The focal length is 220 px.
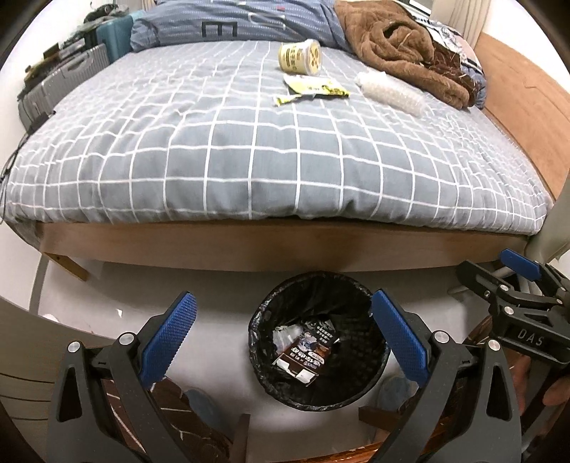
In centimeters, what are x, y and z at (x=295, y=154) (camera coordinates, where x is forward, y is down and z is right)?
(22.2, -8.5, 1.3)

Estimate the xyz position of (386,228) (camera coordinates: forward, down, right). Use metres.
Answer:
(0.305, -0.008, 0.156)

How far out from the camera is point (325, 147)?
0.753 feet

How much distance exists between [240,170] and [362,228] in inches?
7.44

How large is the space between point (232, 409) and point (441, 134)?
33.87 inches

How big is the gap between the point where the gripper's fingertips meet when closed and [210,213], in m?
0.142

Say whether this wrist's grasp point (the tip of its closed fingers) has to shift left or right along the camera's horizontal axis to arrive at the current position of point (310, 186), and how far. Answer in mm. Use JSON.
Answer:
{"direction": "right", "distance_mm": 29}

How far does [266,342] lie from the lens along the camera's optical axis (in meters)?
0.399

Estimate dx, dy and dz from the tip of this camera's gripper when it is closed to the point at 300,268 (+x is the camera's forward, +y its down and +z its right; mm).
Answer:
(288, 30, 34)

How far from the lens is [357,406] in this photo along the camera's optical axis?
493 millimetres

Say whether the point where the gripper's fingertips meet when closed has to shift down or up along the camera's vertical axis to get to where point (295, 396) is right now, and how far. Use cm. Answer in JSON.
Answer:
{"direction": "down", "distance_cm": 26.8}

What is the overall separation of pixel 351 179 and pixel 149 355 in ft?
0.762

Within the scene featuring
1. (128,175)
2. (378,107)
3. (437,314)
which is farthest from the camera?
(437,314)

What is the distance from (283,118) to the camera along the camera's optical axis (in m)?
0.242

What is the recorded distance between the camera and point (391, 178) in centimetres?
23.0

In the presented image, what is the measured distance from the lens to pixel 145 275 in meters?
0.641

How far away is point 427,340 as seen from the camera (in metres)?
0.064

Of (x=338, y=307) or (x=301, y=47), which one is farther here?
(x=338, y=307)

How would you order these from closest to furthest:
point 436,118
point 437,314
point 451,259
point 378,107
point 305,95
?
point 305,95 < point 378,107 < point 436,118 < point 451,259 < point 437,314

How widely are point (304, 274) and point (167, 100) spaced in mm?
402

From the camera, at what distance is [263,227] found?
0.290 metres

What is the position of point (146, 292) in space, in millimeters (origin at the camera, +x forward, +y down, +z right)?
(612, 195, -454)

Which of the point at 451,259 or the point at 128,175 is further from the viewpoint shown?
the point at 451,259

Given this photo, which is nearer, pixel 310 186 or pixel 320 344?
pixel 310 186

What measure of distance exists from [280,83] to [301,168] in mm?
223

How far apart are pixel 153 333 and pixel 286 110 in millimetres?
277

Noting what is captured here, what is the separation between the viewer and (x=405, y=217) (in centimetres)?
24.7
